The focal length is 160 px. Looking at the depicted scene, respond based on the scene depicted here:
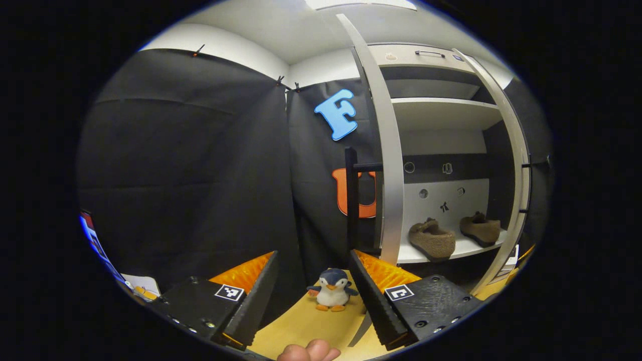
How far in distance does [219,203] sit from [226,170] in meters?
0.127

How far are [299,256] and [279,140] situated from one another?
0.682 m

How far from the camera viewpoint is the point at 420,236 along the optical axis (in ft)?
1.128

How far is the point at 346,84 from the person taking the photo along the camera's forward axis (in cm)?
70.6

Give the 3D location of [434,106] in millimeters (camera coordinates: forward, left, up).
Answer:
(315, -320, 245)

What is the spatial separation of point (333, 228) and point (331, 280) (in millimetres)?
399

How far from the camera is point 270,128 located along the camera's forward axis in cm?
67.1

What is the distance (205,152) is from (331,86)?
74.4 centimetres

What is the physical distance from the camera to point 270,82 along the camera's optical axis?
641mm

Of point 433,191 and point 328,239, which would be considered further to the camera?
point 328,239

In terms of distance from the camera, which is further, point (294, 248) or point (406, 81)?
point (294, 248)

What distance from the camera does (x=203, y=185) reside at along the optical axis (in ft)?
1.316

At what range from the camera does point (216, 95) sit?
40.3 cm

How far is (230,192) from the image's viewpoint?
48.9 cm

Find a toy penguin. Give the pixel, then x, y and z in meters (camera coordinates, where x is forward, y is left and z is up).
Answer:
(330, 296), at (0.327, -0.029, -0.343)

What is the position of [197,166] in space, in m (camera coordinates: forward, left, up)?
(0.382, 0.373, 0.056)

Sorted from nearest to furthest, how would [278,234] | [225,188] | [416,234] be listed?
[416,234] < [225,188] < [278,234]

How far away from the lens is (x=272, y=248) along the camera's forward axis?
2.045 ft
